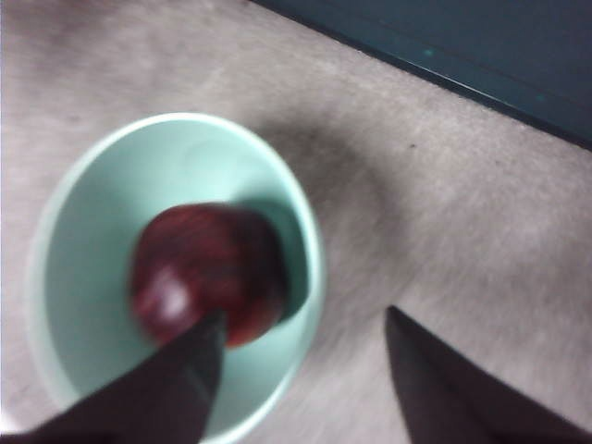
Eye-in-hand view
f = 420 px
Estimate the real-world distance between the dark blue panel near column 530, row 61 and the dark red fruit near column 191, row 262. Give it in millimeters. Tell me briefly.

Just about 153 millimeters.

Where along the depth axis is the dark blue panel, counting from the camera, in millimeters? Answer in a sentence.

It's roughly 167 millimeters from the lens.

